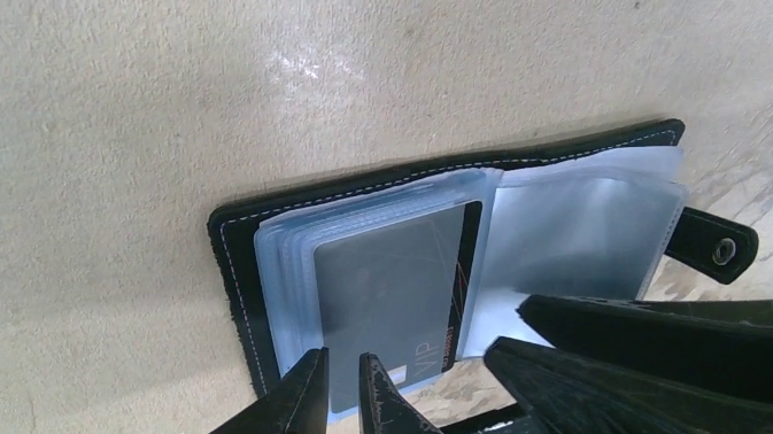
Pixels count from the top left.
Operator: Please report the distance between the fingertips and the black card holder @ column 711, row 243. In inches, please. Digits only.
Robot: 5.5
